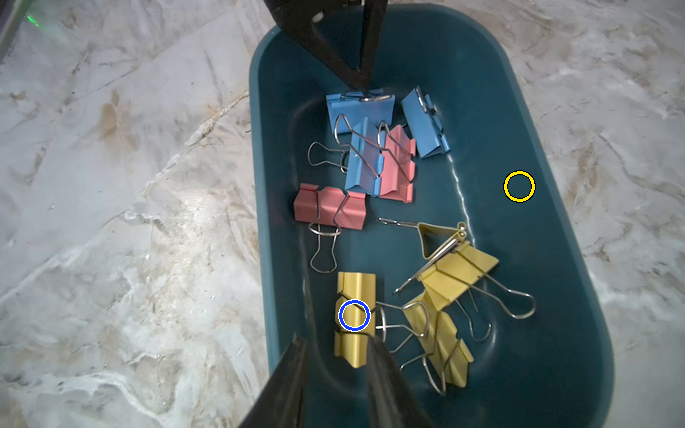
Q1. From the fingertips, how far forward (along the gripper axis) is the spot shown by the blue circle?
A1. Close to 2.1 inches.

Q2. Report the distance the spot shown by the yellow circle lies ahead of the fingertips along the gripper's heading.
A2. I'd say 3.2 inches.

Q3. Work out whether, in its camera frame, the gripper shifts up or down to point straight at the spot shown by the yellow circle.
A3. Up from the camera's view.

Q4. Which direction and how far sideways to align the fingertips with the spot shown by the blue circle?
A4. Best guess: 0.4 inches right.

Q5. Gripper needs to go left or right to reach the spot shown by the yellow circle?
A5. My answer: right.

